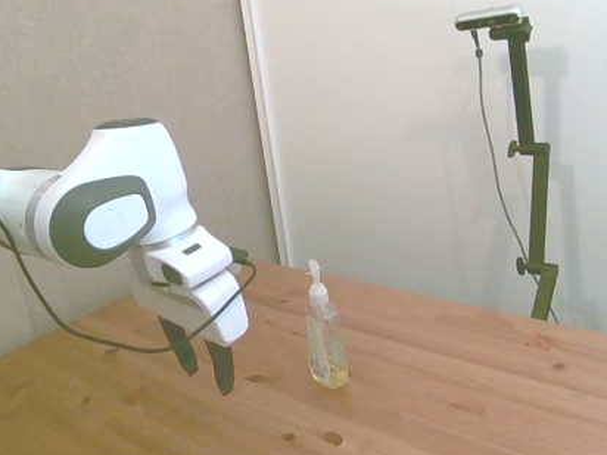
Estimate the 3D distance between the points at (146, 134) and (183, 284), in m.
0.16
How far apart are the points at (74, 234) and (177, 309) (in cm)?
19.0
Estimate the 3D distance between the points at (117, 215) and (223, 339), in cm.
18.1
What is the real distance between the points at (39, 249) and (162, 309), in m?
0.19
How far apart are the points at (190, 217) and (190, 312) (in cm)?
11.1
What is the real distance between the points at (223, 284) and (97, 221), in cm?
15.2
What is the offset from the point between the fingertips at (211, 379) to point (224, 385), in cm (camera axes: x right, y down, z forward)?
2.3, -0.7, -4.2
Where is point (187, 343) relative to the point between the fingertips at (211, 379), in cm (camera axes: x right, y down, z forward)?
-3.3, -4.2, 1.3
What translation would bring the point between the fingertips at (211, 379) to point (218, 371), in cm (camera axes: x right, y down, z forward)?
1.7, -2.6, -5.3
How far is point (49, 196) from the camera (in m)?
0.56
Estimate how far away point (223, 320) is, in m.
0.63
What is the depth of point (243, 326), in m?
0.65
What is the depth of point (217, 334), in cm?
64.3
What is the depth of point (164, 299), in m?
0.71
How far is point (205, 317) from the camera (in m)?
0.65
